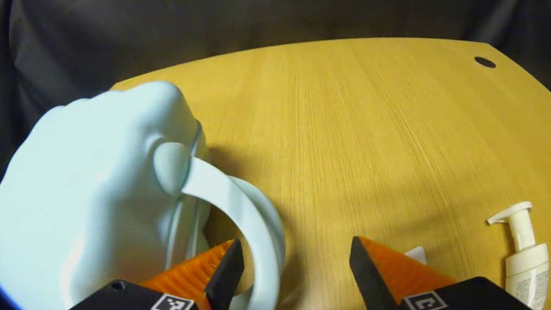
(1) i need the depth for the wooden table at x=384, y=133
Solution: 0.244 meters
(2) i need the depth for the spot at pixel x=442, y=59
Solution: 0.334 meters
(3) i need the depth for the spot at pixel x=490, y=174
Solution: 0.172 meters
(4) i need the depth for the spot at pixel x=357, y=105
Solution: 0.285 meters
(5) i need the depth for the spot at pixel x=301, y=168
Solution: 0.235 meters
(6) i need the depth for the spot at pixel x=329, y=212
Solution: 0.196 meters
